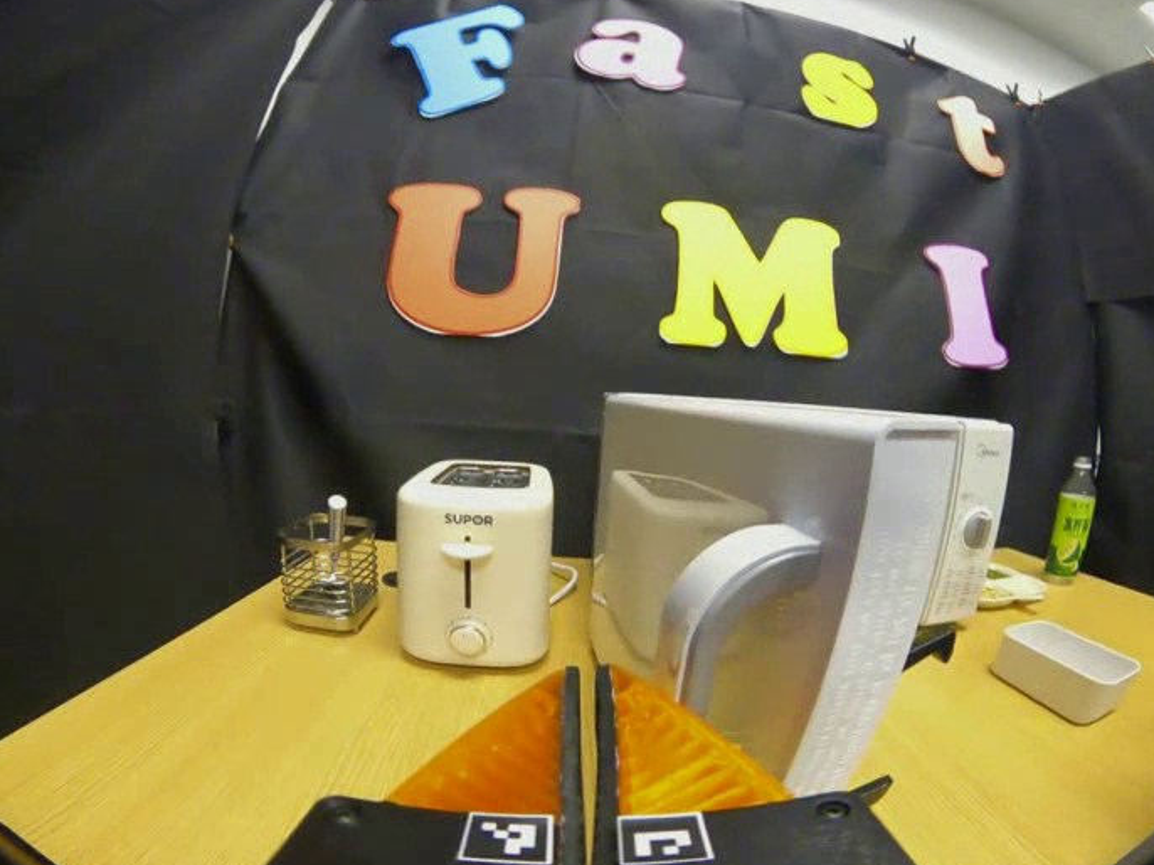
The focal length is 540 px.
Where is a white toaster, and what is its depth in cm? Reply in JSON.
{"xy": [475, 505], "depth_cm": 38.2}
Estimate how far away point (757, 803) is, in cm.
7.4
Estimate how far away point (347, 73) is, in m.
0.749
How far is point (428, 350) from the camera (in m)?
0.806
